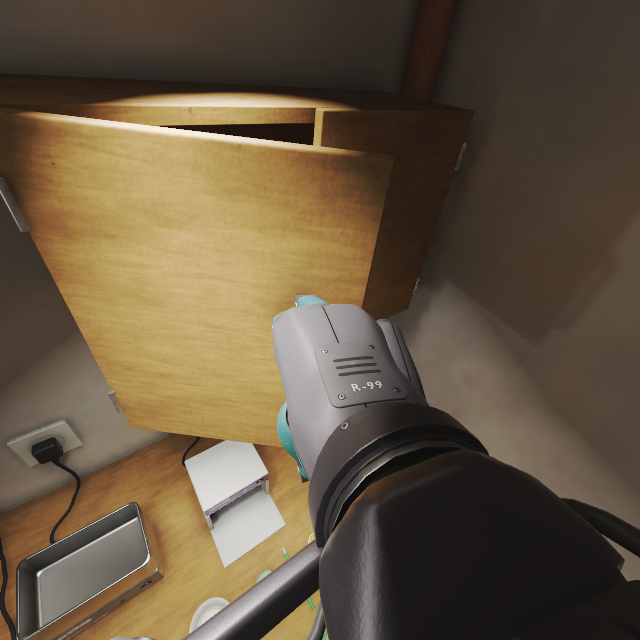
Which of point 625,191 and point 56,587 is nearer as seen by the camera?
point 625,191

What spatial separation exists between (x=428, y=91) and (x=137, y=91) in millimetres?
496

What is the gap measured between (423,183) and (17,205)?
0.468 meters

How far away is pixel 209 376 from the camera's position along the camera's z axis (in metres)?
0.344

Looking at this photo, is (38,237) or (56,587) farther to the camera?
(56,587)

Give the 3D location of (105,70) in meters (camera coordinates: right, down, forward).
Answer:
(-0.241, -0.281, 0.362)

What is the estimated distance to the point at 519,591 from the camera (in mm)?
66

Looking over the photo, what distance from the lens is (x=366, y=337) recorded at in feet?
0.554

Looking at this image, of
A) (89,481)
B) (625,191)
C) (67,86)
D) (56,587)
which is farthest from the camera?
(89,481)

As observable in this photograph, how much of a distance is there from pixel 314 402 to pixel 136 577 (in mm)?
605

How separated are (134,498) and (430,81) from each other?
98.8cm

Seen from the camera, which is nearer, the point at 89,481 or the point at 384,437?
the point at 384,437

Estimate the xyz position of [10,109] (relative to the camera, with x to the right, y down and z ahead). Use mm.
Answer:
(-197, -134, 205)

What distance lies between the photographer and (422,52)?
0.540m

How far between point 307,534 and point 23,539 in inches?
20.88

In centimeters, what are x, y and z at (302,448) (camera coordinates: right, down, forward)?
(-0.7, 5.3, 13.2)

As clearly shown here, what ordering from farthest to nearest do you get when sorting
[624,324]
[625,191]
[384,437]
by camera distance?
1. [624,324]
2. [625,191]
3. [384,437]

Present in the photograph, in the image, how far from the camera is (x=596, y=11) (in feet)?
1.296

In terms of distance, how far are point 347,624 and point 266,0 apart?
0.585 m

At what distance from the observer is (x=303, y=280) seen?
0.840ft

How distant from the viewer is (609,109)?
0.412 metres

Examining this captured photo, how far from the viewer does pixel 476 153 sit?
0.563m

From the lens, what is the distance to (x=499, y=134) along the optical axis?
524 mm
